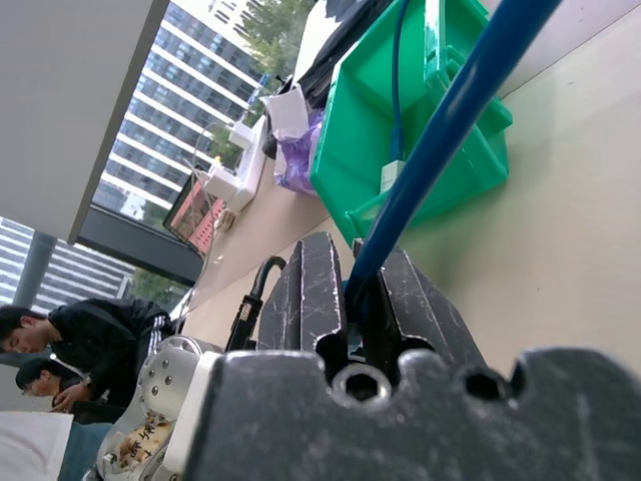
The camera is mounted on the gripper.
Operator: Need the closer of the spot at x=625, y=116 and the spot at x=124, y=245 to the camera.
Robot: For the spot at x=625, y=116 versus the spot at x=124, y=245, closer to the camera is the spot at x=625, y=116.
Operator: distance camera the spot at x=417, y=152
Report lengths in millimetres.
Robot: Relative to the camera, the spot at x=417, y=152 sits at a depth of 64 millimetres.
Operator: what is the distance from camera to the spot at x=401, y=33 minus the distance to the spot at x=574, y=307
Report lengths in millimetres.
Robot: Along the optical axis, the spot at x=401, y=33 is offset behind the spot at x=574, y=307 by 136 millimetres.
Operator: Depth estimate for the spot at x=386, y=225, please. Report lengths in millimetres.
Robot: Looking through the camera, the spot at x=386, y=225 is about 67 millimetres away.
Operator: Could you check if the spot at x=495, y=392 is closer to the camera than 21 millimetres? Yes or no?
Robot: No
